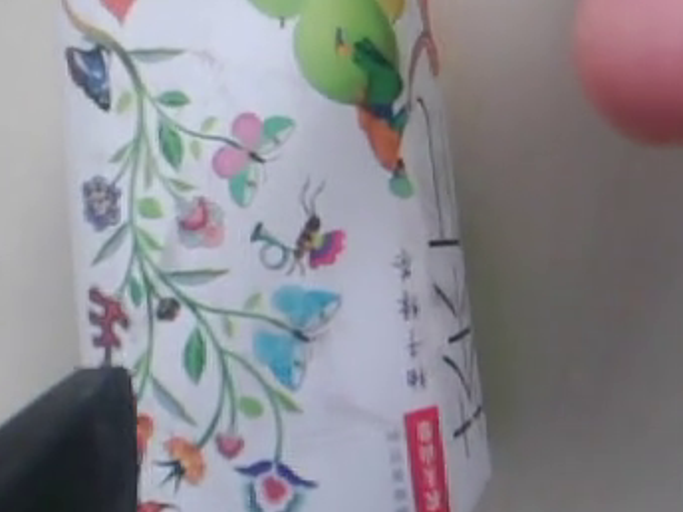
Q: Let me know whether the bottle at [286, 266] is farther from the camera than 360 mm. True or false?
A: False
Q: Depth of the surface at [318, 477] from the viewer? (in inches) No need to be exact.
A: Approximately 6 in
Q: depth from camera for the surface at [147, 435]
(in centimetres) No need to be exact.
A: Approximately 15 cm
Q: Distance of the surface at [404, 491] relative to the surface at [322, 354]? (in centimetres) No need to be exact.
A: Approximately 2 cm
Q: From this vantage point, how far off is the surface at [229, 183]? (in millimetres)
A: Approximately 148 mm
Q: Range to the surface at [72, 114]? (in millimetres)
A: Approximately 160 mm
